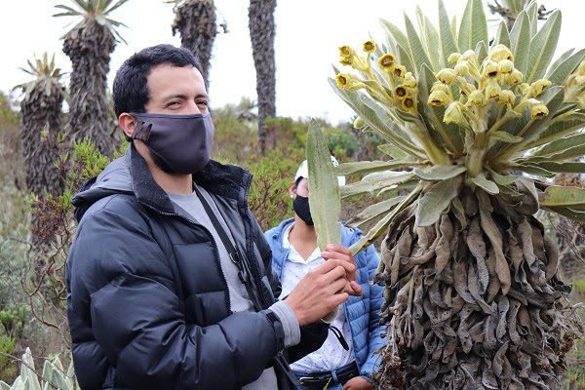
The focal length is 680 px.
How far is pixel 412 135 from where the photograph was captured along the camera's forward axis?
89.2 inches

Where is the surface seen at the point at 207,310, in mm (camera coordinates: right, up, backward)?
(-267, -361, -2135)

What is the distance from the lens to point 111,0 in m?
12.0

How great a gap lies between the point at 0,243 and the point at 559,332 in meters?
10.7

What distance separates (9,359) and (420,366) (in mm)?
6808

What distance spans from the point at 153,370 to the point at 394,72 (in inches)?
44.3

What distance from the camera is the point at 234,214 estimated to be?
8.46 ft

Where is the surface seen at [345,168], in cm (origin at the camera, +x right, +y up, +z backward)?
(18, 9, -236)

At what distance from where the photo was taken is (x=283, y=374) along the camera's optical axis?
7.79 feet

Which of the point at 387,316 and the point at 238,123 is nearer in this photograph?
the point at 387,316

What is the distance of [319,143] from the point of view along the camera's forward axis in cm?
223

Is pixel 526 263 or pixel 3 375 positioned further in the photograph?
pixel 3 375

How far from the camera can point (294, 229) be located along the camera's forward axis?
4129mm

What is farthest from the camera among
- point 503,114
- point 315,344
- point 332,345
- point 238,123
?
point 238,123

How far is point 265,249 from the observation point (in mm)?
2707

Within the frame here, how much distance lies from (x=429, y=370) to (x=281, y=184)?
544cm

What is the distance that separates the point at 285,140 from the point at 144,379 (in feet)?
44.5

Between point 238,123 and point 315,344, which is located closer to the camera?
point 315,344

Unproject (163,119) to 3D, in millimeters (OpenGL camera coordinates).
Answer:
(-443, 259, -2340)

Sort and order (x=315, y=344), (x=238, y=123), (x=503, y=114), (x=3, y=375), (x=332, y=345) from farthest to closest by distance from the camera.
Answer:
(x=238, y=123) > (x=3, y=375) > (x=332, y=345) > (x=315, y=344) > (x=503, y=114)

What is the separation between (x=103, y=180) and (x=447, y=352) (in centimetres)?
125

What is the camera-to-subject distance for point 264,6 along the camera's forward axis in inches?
579

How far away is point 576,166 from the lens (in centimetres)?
224
